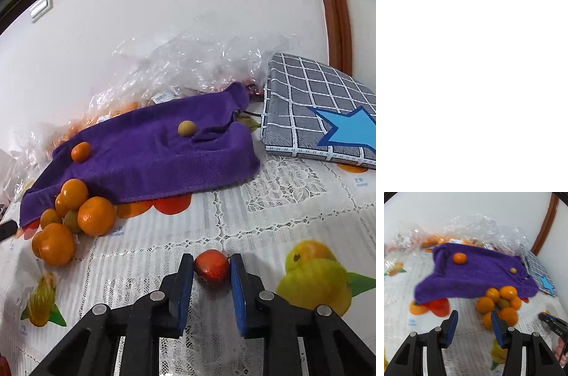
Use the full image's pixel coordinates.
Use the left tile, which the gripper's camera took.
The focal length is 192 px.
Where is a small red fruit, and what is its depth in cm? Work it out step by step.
Location: (211, 268)
Edge pixels: (203, 280), (222, 253)
Apparent span = sqrt((222 - 203)^2 + (280 - 253)^2) = 33 px
Physical span ≈ 2.0 cm
Depth = focal length * physical span / apparent span = 192 * 2.0 / 33 = 11.6 cm
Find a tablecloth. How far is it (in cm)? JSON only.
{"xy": [316, 210], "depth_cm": 14.3}
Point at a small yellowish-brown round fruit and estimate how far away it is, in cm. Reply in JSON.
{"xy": [187, 127], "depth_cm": 23.8}
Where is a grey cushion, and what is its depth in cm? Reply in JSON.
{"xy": [332, 102], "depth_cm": 22.5}
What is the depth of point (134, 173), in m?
0.166
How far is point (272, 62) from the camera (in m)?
0.268
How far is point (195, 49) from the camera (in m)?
0.287
